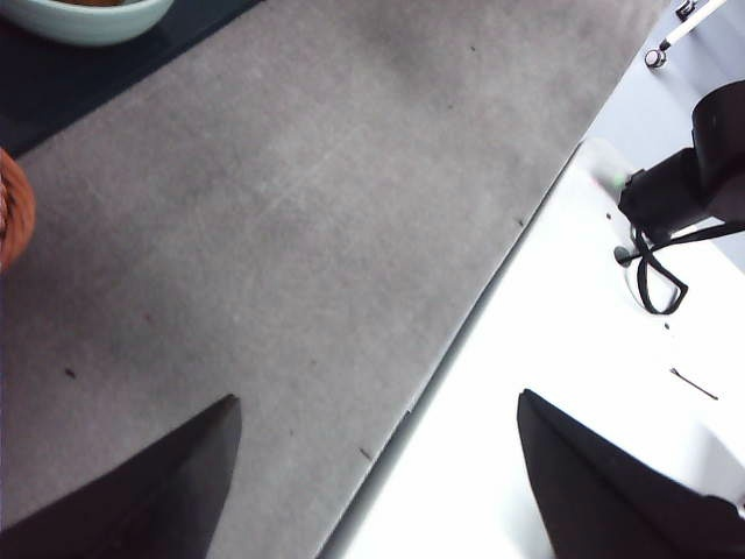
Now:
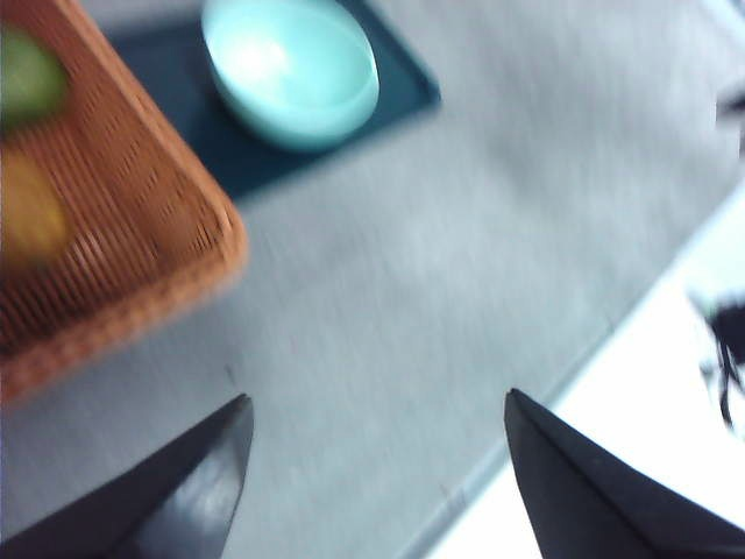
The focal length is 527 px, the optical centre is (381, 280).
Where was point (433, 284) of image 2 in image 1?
[318, 211]
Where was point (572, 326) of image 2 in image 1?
[482, 232]
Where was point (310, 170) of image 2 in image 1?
[127, 82]
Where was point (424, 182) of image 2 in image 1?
[287, 81]
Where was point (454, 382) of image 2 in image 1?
[359, 323]
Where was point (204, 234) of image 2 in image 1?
out of view
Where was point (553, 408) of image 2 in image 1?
[472, 327]
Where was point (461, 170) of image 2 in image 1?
[332, 61]
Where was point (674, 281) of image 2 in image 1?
[581, 162]
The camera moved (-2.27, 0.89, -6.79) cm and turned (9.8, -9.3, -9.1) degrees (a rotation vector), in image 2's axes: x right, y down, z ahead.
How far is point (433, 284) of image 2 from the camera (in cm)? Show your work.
In image 1: (318, 211)
Lens distortion: small
With the camera's turn undone = (318, 211) rotated by (-9.8, 9.3, 9.1) degrees = (408, 299)
Shift in x = 408 − 433 = -25 px
Pixels from centre = 408 − 381 = 27 px
Depth = (focal length × move right − pixels from centre × move ahead) / shift = (527 × (-2.27) − 27 × (-6.79)) / (-25) = (-1196.29 − (-183.33)) / (-25) = -1012.96 / (-25) = 40.5 cm
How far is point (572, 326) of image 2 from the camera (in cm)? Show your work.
In image 1: (482, 232)
Lens distortion: small
With the camera's turn undone = (482, 232) rotated by (-9.8, 9.3, 9.1) degrees = (574, 347)
Shift in y = 347 − 326 = 21 px
Pixels from centre = 347 − 280 = 67 px
Depth = (focal length × move down − pixels from centre × move ahead) / shift = (527 × 0.89 − 67 × (-6.79)) / 21 = (469.03 − (-454.93)) / 21 = 923.96 / 21 = 44.0 cm
